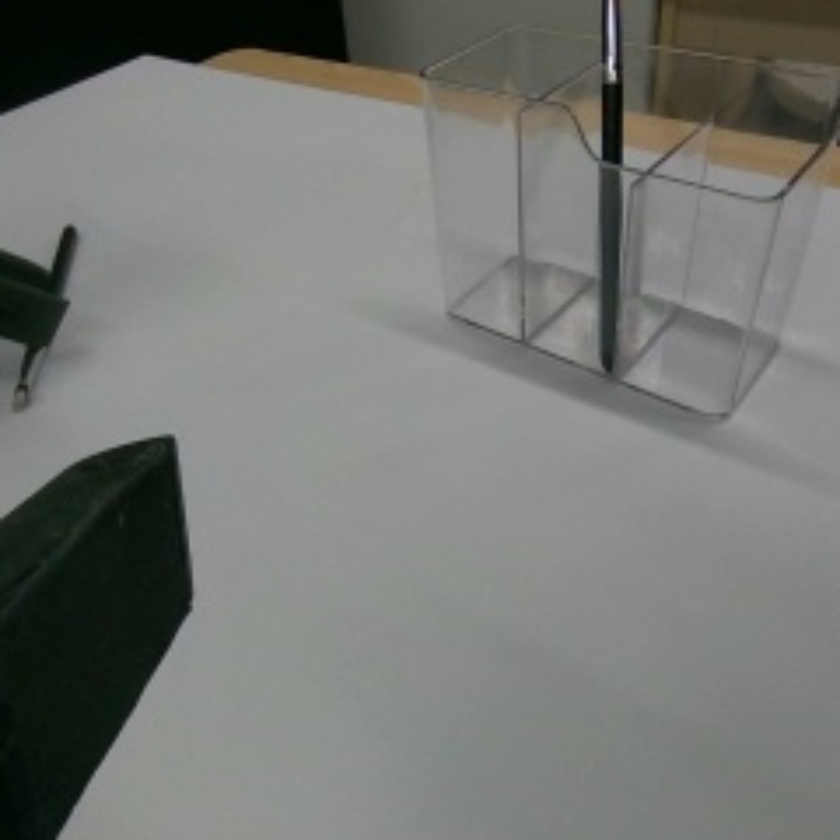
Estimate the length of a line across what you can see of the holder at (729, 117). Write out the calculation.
True size ≈ 11.5 cm
Opposite edges: (593, 369), (642, 47)
Size in the image = √((642 − 593)² + (369 − 47)²) = 326 px
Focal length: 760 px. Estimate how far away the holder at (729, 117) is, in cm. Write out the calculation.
Depth = focal length × true size ÷ size in the image = 760 × 11.5 ÷ 326 = 26.8 cm
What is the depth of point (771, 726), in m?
0.188
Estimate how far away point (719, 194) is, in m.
0.214
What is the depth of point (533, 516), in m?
0.242
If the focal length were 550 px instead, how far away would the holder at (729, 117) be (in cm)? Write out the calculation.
Depth = focal length × true size ÷ size in the image = 550 × 11.5 ÷ 326 = 19.4 cm
